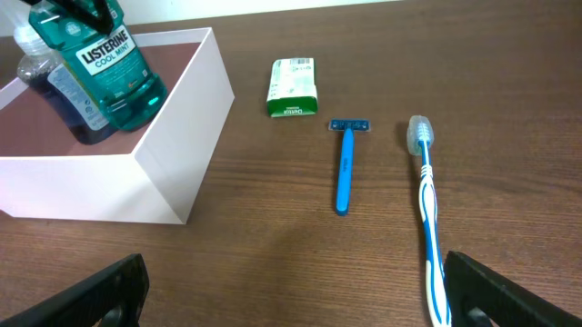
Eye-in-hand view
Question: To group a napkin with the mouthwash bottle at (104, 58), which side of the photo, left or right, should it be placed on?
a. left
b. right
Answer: a. left

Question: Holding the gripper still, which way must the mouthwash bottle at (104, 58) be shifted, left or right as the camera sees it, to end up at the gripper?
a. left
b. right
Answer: b. right

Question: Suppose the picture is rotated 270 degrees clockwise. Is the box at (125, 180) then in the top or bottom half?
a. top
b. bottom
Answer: b. bottom

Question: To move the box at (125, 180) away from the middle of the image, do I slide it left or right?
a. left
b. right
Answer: a. left

